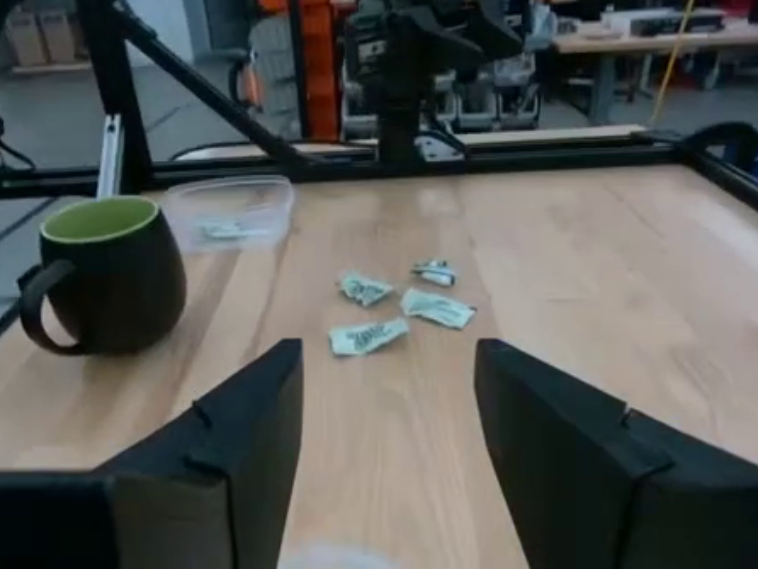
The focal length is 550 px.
the dark green mug side relative to gripper (left/right) - Left.
forward distance from the fingertips along the gripper's axis to the dark green mug - 0.261 meters.
